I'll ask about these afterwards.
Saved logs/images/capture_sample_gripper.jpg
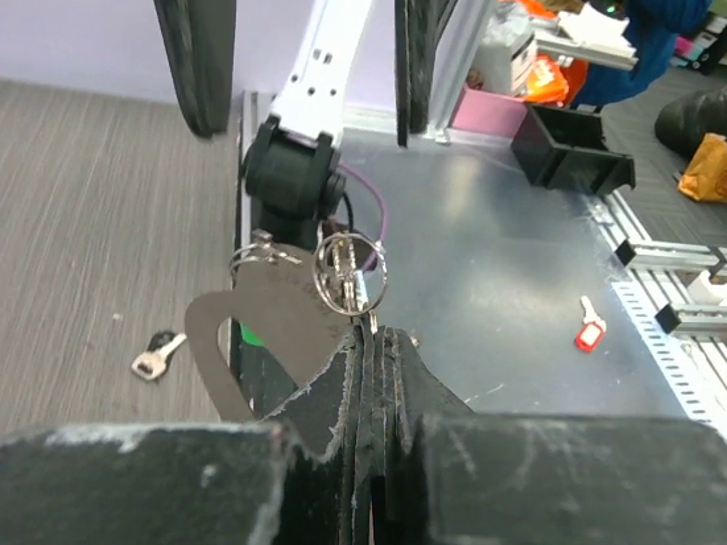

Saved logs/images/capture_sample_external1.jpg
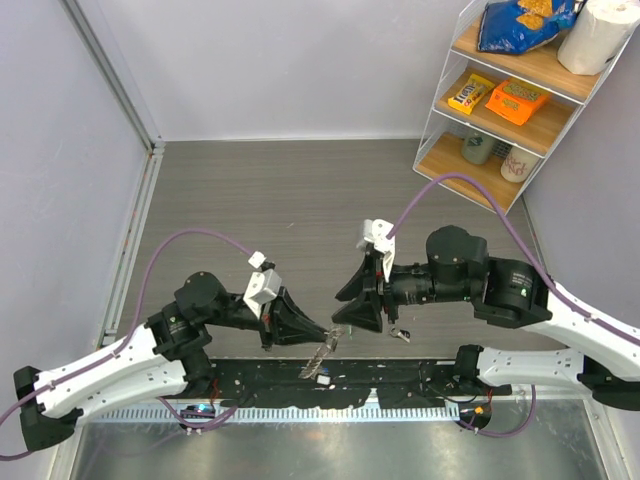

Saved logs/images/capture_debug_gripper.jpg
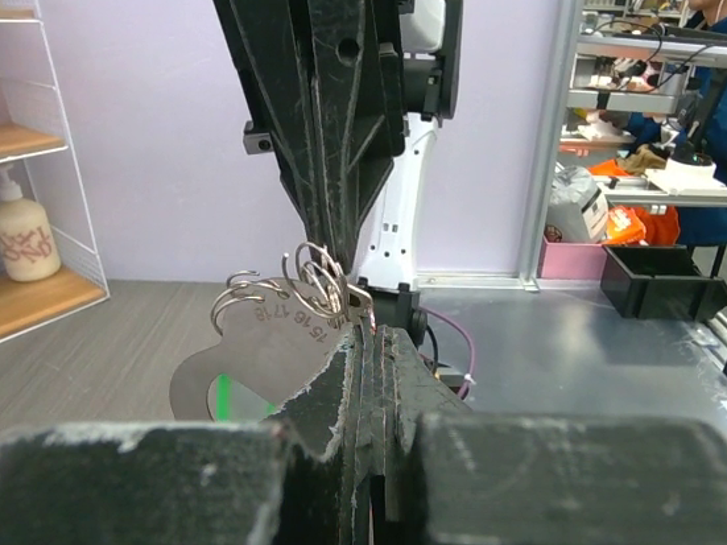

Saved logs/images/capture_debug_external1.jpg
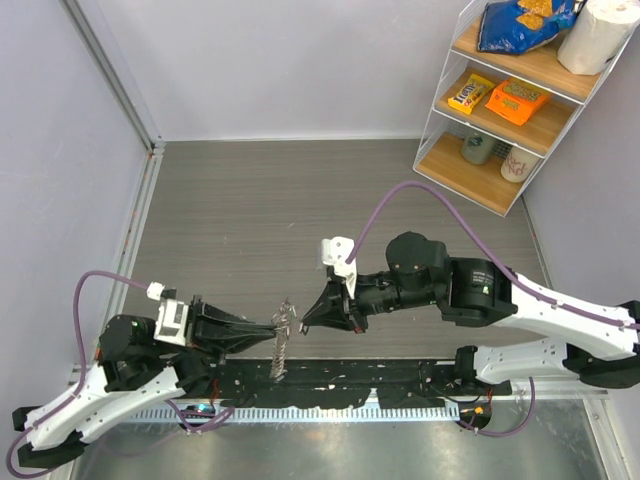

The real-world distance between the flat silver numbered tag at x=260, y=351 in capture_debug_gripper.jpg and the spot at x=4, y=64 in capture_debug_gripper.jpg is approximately 34 inches.
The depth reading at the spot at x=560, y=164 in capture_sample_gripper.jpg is 29 inches.
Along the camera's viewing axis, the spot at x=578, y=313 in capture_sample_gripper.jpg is 24 inches out.
